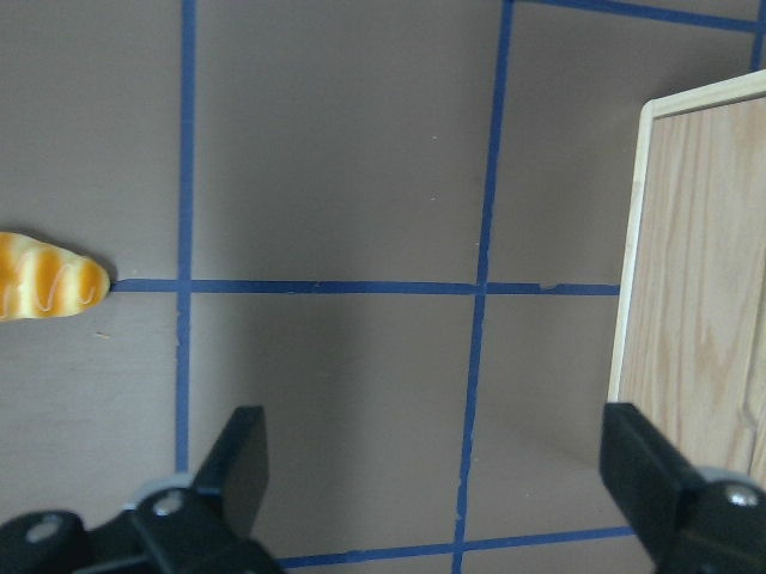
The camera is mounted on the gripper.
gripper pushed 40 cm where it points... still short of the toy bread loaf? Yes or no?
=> no
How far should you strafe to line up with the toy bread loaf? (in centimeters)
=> 25.1 to the left
